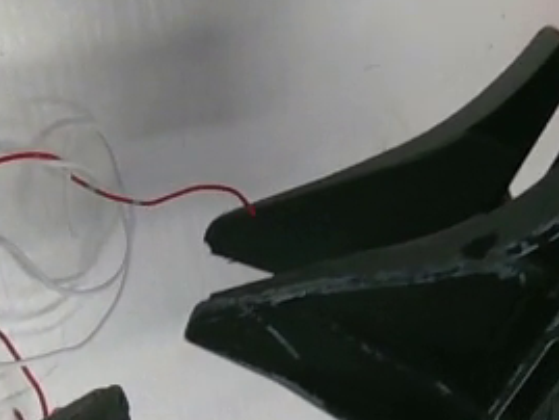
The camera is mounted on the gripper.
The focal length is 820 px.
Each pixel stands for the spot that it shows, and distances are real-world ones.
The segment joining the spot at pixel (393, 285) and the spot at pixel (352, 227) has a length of 2.4 in.
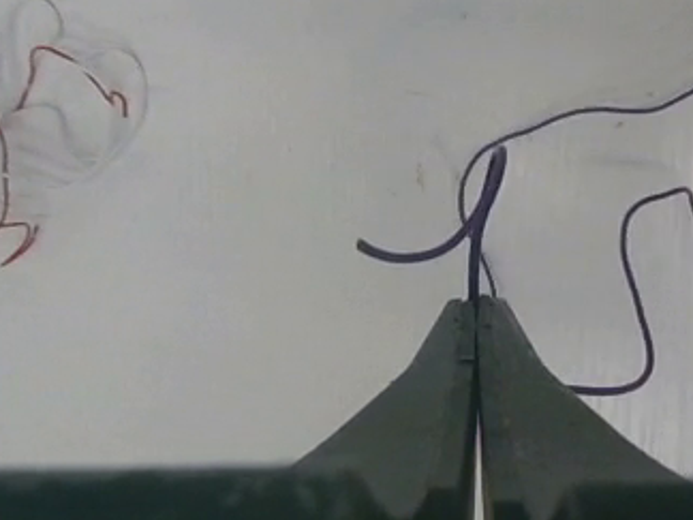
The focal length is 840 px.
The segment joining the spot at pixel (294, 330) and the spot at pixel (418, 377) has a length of 10.9 in.
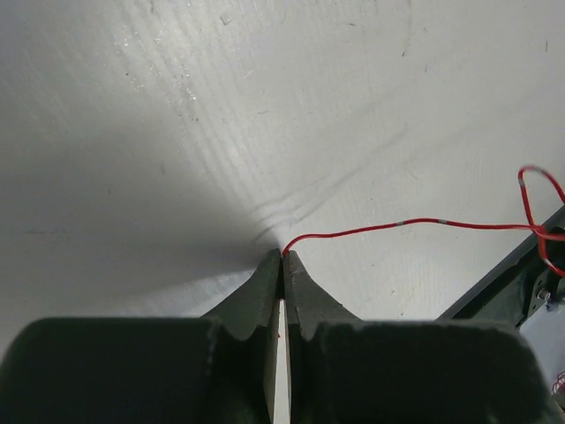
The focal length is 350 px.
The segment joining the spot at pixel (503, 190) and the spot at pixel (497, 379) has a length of 8.9 in.
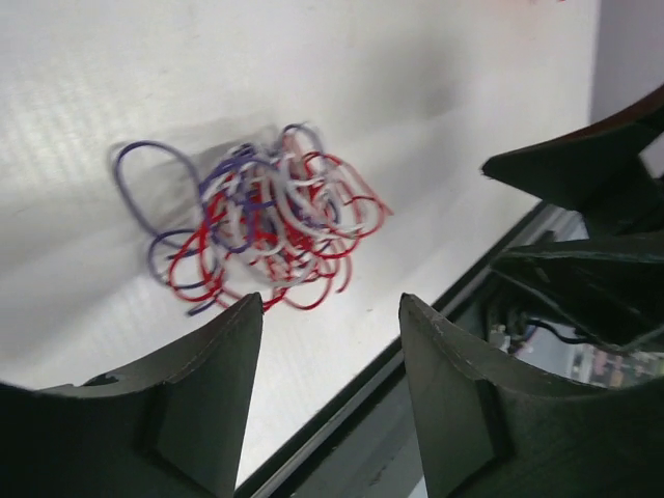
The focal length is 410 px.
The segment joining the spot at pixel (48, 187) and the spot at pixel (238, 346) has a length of 3.4 in.
